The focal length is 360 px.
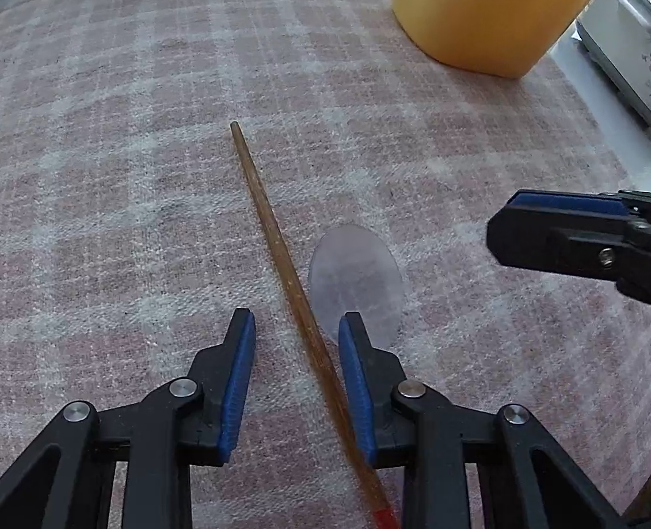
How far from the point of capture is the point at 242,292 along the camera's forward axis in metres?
0.13

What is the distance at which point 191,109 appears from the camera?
6.03 inches

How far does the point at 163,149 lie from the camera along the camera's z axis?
0.14 metres

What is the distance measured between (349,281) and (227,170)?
7.1 centimetres

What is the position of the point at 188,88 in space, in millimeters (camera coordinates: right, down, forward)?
(-70, -91, 157)

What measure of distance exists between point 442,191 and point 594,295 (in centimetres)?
12.7

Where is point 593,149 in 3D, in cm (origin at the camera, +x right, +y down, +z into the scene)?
(24.2, -9.3, 23.6)

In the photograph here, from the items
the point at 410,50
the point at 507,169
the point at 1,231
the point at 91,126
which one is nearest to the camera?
the point at 1,231

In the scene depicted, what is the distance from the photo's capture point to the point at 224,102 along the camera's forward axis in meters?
0.16

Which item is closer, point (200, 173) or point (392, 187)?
point (200, 173)

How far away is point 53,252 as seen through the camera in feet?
0.38

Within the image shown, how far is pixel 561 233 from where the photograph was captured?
8.4 cm

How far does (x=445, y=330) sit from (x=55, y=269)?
166mm

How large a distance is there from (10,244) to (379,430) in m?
0.16

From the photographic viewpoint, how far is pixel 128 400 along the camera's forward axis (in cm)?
10.7

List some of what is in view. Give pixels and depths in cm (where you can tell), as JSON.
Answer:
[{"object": "flowered cooker", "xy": [648, 59]}, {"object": "brown chopstick", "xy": [286, 271], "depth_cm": 13.7}, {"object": "checked cloth", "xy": [61, 213], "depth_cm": 12.1}, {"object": "clear plastic spoon", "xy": [354, 276]}]

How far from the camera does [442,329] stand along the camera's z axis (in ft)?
0.48

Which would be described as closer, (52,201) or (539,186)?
(52,201)
